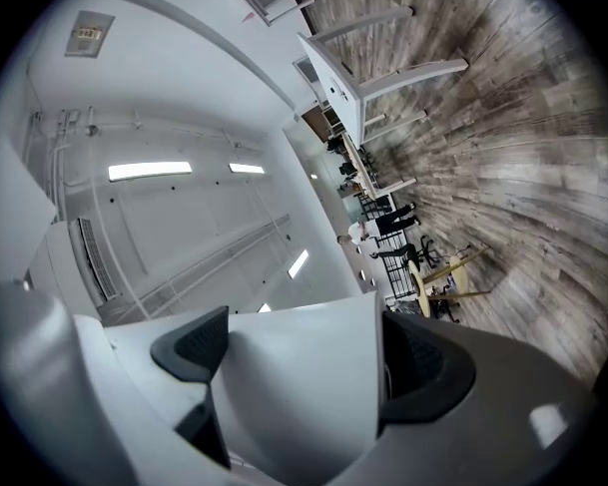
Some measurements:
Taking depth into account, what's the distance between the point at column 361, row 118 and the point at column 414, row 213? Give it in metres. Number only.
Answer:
2.48
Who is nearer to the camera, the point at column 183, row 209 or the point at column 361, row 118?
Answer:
point at column 361, row 118
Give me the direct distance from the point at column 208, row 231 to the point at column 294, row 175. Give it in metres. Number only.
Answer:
2.99
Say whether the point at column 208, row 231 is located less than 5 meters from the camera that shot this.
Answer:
yes
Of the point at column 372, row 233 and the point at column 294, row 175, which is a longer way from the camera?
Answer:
point at column 294, row 175
